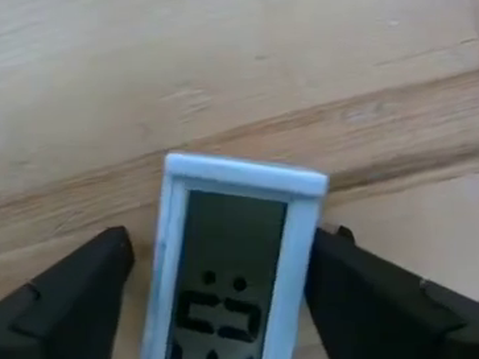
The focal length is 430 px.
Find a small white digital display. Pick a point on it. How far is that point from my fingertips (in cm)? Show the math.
Where the fingertips would meet: pixel (222, 250), depth: about 10.9 cm
Small white digital display: pixel (232, 222), depth: about 9.8 cm
Forward = object depth - fingertip depth = 9.8 - 10.9 = -1.1 cm
Right of the fingertips: about 0.1 cm
Down from the fingertips: about -0.8 cm
Straight-line distance = sqrt(forward^2 + right^2 + down^2) = sqrt((-1.1)^2 + 0.1^2 + (-0.8)^2) = 1.4 cm
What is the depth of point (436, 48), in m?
0.10
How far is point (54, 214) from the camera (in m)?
0.11
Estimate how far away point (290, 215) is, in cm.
9.5
